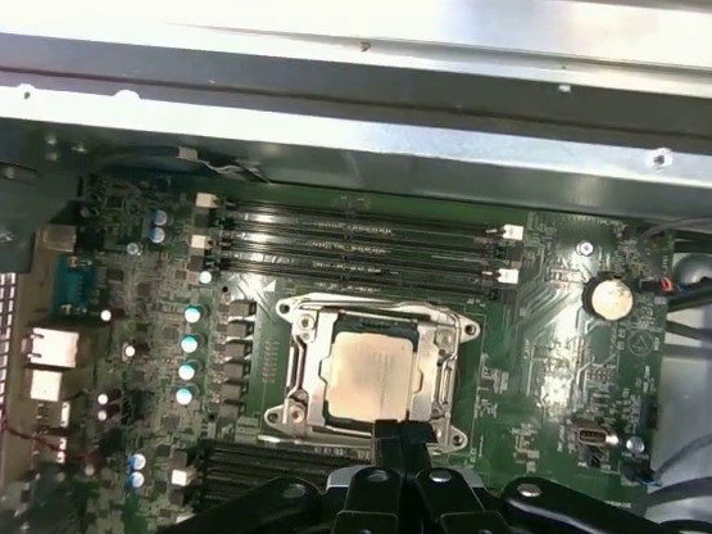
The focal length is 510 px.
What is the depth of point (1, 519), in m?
0.23
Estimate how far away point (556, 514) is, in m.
0.10
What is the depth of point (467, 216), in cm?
25.5
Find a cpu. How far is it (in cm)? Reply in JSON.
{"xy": [372, 376], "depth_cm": 25.1}
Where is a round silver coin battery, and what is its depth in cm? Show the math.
Pixel: (610, 299)
Opposite edges: (581, 297), (634, 297)
Size in pixels = 634 − 581 = 53 px
True size ≈ 2.4 cm
Distance from the camera = focal length × true size ÷ size in pixels = 510 × 2.4 ÷ 53 = 23.1 cm
